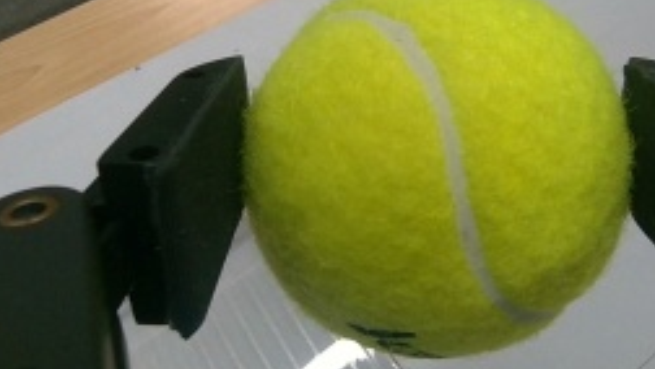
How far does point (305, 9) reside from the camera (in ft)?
1.194

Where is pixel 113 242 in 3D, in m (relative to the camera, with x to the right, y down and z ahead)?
(-0.027, 0.007, 0.075)

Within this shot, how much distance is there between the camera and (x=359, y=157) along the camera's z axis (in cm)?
6.5

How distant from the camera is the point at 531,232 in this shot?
0.065m

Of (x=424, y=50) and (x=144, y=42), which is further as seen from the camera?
(x=144, y=42)

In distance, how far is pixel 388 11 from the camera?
70 millimetres

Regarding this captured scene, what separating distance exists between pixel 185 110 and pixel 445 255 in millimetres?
43

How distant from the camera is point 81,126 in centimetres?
34.1

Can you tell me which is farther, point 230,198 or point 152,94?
point 152,94

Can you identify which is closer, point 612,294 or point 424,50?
point 424,50

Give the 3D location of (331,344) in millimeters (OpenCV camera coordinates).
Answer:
(3, 71, 260)

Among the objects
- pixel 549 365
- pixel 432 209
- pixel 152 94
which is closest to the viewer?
pixel 432 209

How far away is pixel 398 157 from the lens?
64 mm

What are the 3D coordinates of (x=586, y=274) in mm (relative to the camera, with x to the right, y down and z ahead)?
(35, 12, 73)

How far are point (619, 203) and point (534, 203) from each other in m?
0.020

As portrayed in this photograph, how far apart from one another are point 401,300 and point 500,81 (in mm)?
29

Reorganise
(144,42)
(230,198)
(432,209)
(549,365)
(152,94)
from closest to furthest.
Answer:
(432,209) < (230,198) < (549,365) < (152,94) < (144,42)

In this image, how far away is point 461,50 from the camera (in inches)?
2.57

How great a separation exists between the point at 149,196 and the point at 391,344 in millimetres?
37

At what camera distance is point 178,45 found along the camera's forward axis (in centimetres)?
39.4

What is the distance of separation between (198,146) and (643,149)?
0.225 feet

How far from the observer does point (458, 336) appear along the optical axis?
73mm
